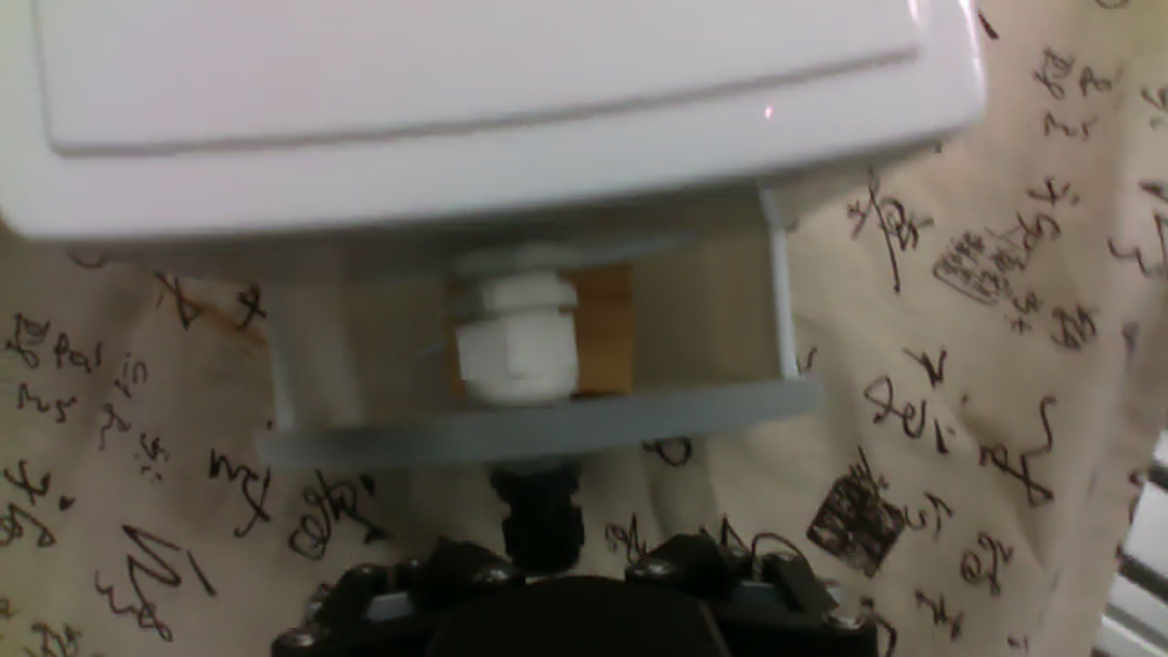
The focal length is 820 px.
Keeping the camera still, which direction would the cloth at column 946, row 491 have to move to be centred left-to-right in the image? Answer left or right. left
The cloth at column 946, row 491: which way does the white fitting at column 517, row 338 have to move to get there, right or left? right
With respect to the picture, does the cloth at column 946, row 491 head down or up to reach the white fitting? up
Along the camera's depth axis, is the cloth at column 946, row 491 farther or closer than the white fitting? farther
Based on the photo, is the white fitting narrow enough to grip with fingers that open to 1 cm? Yes or no? no
